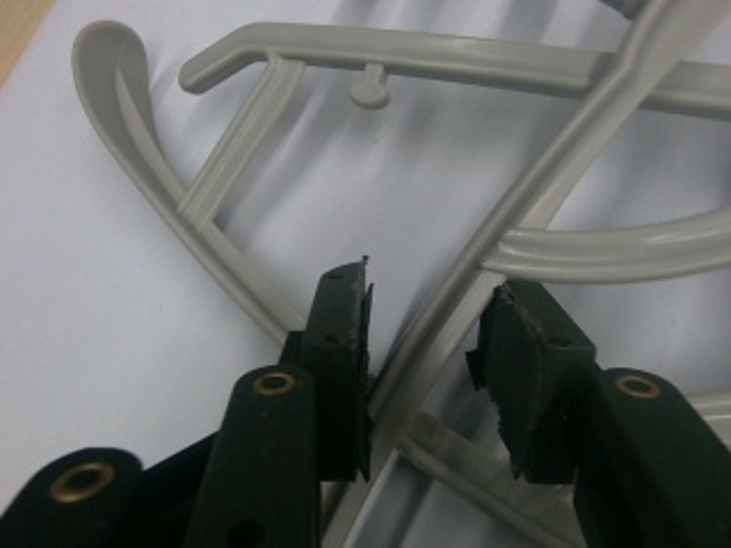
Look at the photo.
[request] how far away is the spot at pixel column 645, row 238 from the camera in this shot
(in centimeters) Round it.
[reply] Roughly 9 centimeters from the viewpoint.
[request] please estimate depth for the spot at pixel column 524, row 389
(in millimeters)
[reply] That's 74 millimeters.
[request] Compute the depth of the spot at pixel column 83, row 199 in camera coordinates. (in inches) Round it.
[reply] It's 7 inches away.
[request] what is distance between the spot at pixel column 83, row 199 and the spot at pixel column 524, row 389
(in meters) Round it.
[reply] My estimate is 0.16 meters.
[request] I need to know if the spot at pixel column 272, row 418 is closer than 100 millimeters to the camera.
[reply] yes
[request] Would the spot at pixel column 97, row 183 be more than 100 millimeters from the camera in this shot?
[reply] yes
